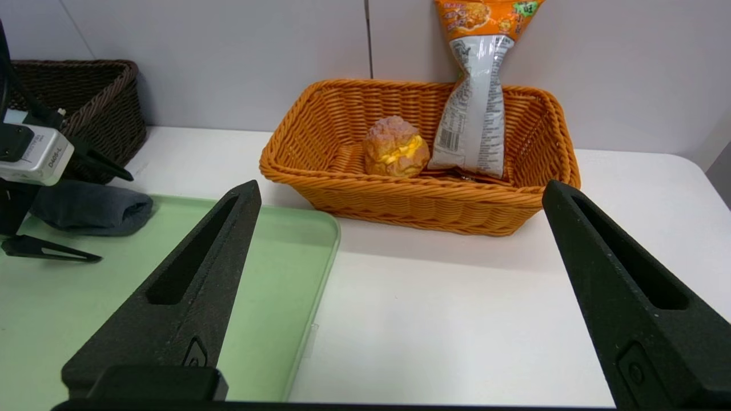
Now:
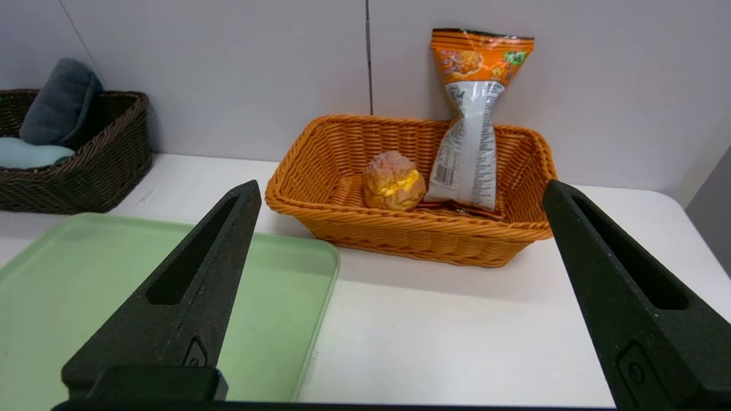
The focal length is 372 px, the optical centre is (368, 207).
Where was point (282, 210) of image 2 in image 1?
[277, 179]
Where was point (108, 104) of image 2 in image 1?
[96, 74]
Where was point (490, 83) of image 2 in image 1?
[498, 38]
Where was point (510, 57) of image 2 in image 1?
[521, 8]
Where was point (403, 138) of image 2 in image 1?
[405, 103]
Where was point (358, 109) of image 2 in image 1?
[358, 72]
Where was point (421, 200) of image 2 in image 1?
[425, 167]
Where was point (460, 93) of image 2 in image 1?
[466, 50]
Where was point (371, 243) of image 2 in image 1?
[372, 213]
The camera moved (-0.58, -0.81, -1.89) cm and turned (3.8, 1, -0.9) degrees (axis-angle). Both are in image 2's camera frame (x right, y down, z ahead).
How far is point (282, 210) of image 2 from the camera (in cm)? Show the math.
In image 1: (277, 179)
Lens distortion: small
Corrected for the turn = (277, 179) rotated by (-3.8, -1, 0.9) degrees = (271, 202)
Disparity in x = 271 - 282 = -11 px
Pixels from centre = 271 - 368 = -97 px
Depth = (focal length × move right - pixels from centre × move ahead) / disparity = (372 × (-0.58) - (-97) × (-1.89)) / (-11) = (-215.76 - 183.33) / (-11) = -399.09 / (-11) = 36.3 cm
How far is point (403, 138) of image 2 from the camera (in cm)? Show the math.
In image 1: (405, 103)
Lens distortion: small
Corrected for the turn = (405, 103) rotated by (-3.8, -1, 0.9) degrees = (399, 130)
Disparity in y = 130 - 138 = -8 px, too small to triangulate
Depth by eye ≈ 49.1 cm
